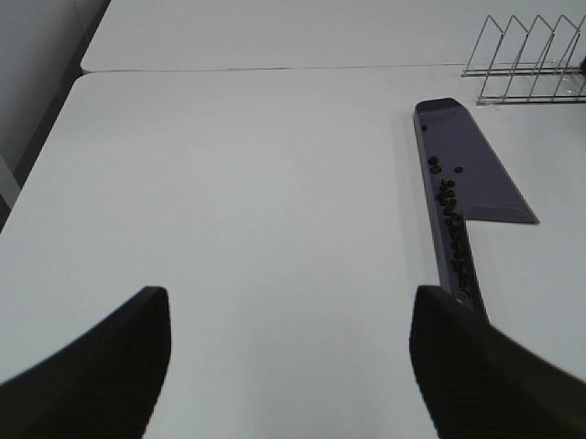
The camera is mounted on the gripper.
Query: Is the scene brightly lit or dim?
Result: It is brightly lit, with the white surface looking very pale.
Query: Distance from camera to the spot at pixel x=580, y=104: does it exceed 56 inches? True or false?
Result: false
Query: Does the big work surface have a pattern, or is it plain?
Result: It looks plain white with no obvious pattern.
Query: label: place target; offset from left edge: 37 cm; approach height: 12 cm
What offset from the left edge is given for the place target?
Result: 37 cm
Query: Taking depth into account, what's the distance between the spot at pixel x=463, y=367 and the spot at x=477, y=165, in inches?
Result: 18.3 inches
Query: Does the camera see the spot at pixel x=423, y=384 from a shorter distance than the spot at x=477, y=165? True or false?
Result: true
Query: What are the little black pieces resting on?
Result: A flat, dark purplish-grey object
